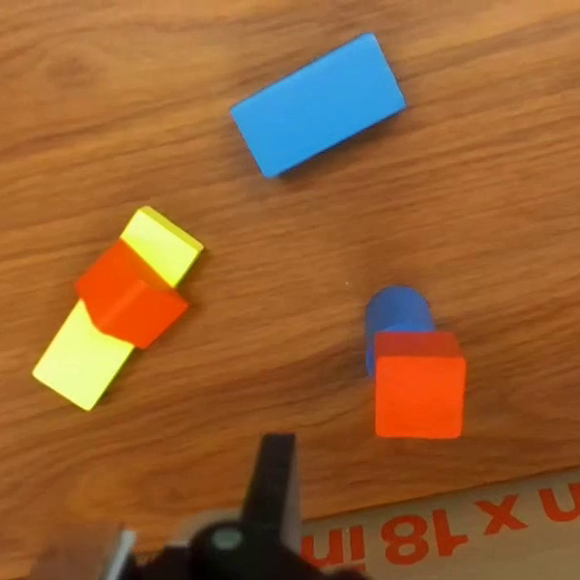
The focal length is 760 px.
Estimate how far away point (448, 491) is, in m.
0.36
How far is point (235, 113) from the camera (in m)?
0.27
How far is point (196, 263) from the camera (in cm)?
32.2
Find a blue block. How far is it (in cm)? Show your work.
Pixel: (339, 94)
Edge pixels: (247, 144), (390, 68)
Apparent size = sqrt((390 - 247)**2 + (144 - 68)**2) = 162 px
True size ~ 5.8 cm
Distance = focal length * true size / apparent size = 760 * 5.8 / 162 = 27.2 cm
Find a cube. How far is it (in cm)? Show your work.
Pixel: (422, 364)
Edge pixels: (420, 332), (420, 437)
Apparent size = 437 - 332 = 105 px
True size ~ 3.5 cm
Distance = focal length * true size / apparent size = 760 * 3.5 / 105 = 25.3 cm
